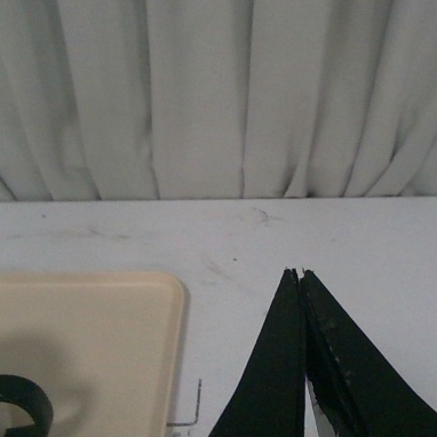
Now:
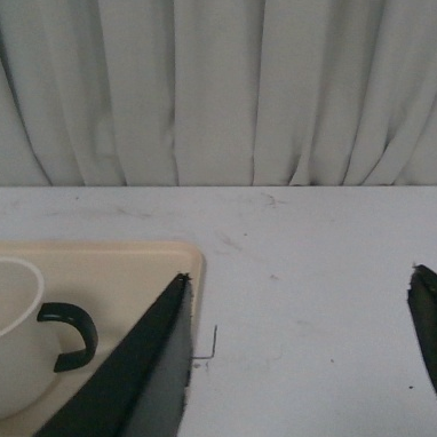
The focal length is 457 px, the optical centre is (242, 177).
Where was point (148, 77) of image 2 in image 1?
[118, 80]
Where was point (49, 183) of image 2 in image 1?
[13, 198]
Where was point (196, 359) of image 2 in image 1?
[176, 427]
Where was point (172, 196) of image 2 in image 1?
[151, 212]
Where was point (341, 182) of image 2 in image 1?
[342, 193]
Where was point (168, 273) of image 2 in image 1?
[146, 311]
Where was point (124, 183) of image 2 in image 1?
[97, 197]
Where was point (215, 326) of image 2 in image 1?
[199, 380]
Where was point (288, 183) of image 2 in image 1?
[283, 195]
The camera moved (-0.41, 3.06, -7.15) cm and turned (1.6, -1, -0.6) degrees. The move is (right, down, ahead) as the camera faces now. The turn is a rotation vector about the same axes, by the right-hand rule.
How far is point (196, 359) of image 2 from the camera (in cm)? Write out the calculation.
Same point in image 1: (176, 427)
Lens distortion: small
Corrected for the turn = (176, 427) rotated by (-1.6, 1, 0.6) degrees = (180, 443)
Disparity in y = 443 - 359 = 84 px
Pixels from centre = 443 - 177 = 266 px
Depth = (focal length * move down - pixels from centre * move ahead) / disparity = (457 * 3.06 - 266 * (-7.15)) / 84 = (1398.42 - (-1901.9)) / 84 = 3300.32 / 84 = 39.3 cm
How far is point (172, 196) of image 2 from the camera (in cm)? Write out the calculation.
Same point in image 1: (151, 212)
Lens distortion: small
Corrected for the turn = (151, 212) rotated by (-1.6, 1, 0.6) degrees = (159, 224)
Disparity in y = 224 - 196 = 28 px
Pixels from centre = 224 - 177 = 47 px
Depth = (focal length * move down - pixels from centre * move ahead) / disparity = (457 * 3.06 - 47 * (-7.15)) / 28 = (1398.42 - (-336.05)) / 28 = 1734.47 / 28 = 61.9 cm
